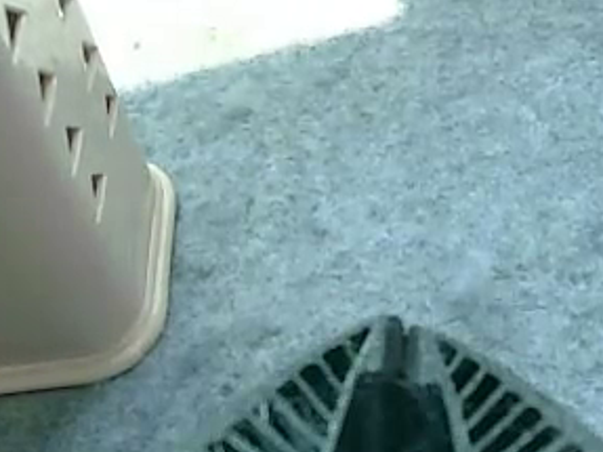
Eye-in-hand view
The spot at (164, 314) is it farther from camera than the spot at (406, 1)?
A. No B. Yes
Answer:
A.
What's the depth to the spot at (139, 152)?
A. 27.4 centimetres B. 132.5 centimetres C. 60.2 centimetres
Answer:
A.
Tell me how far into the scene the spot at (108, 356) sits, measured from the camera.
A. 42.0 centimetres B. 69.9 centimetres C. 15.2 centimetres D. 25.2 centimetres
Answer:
D.
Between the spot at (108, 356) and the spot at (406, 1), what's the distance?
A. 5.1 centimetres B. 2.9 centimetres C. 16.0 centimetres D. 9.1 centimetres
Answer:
C.
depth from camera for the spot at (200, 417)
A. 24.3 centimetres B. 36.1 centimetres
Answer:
A.
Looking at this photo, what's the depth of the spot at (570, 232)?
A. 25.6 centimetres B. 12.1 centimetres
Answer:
A.
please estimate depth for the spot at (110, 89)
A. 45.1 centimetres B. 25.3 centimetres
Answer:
B.
